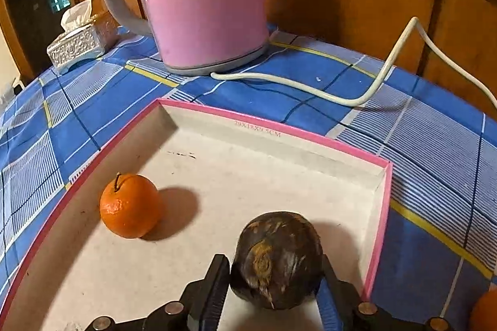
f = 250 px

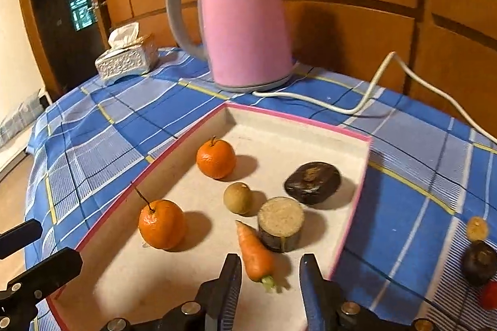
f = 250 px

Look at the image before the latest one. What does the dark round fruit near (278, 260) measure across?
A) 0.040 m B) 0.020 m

A)

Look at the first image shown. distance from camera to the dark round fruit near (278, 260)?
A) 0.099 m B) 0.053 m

A)

